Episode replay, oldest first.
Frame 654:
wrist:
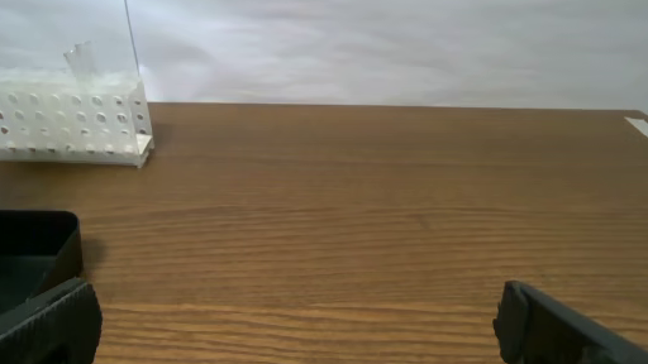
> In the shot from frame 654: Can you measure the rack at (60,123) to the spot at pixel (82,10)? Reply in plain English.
The spot at pixel (82,10) lies at a distance from the rack at (60,123) of about 8.1 inches.
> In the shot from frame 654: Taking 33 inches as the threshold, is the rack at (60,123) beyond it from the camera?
No.
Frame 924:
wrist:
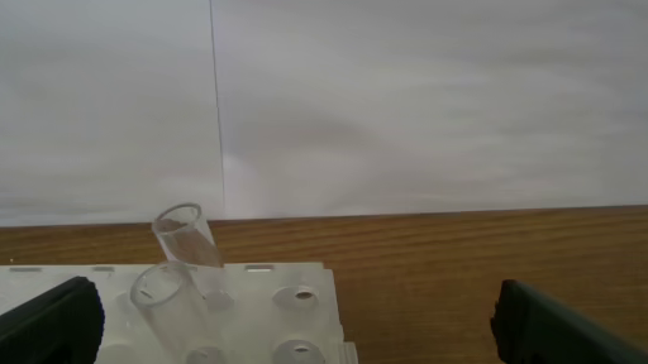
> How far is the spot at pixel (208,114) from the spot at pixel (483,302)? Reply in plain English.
The spot at pixel (483,302) lies at a distance from the spot at pixel (208,114) of about 8.8 inches.
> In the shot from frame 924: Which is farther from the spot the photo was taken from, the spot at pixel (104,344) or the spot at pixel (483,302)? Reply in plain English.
Between the spot at pixel (104,344) and the spot at pixel (483,302), the one lying at greater depth is the spot at pixel (483,302).
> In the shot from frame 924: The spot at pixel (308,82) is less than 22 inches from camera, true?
Yes.
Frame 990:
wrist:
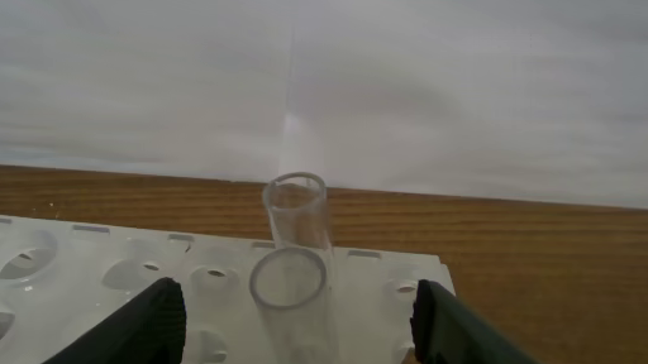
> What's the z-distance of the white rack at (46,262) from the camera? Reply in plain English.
The distance from the camera to the white rack at (46,262) is 4.9 inches.
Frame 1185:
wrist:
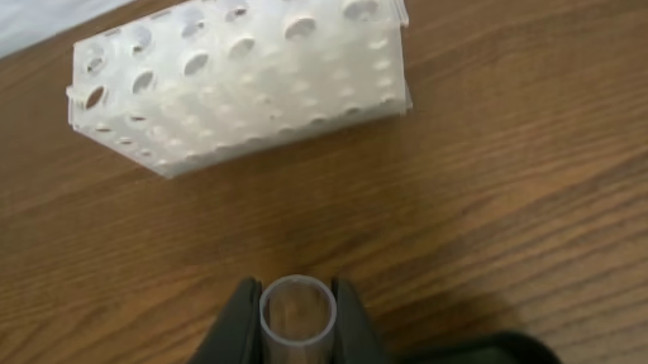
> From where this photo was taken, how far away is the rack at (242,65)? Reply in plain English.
The z-distance from the camera to the rack at (242,65) is 8.1 inches.
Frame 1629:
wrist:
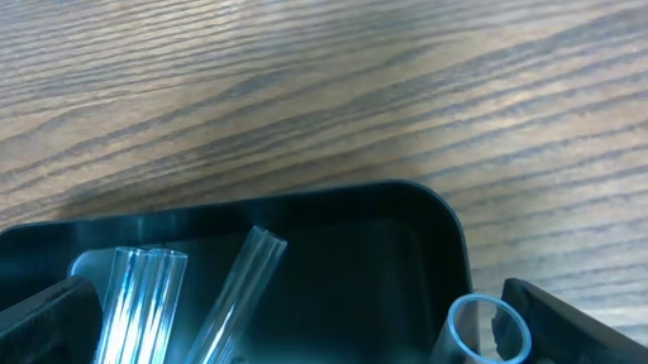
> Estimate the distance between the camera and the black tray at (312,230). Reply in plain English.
Relative to the camera, the black tray at (312,230) sits at a depth of 7.2 inches.
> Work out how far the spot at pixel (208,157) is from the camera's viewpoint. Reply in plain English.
The distance between the lens and the spot at pixel (208,157) is 7.7 inches.
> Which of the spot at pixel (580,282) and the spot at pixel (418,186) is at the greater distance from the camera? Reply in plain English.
Ranking the spot at pixel (580,282) and the spot at pixel (418,186) by depth, the farther comes out as the spot at pixel (580,282).
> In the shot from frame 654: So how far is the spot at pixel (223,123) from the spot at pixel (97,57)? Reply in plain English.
A string stretched from the spot at pixel (223,123) to the spot at pixel (97,57) would measure 8.2 inches.
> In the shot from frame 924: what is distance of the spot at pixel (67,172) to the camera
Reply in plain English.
As far as I can tell, the spot at pixel (67,172) is 11.5 inches from the camera.
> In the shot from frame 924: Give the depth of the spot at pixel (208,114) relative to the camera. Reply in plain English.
The distance between the lens and the spot at pixel (208,114) is 11.1 inches.
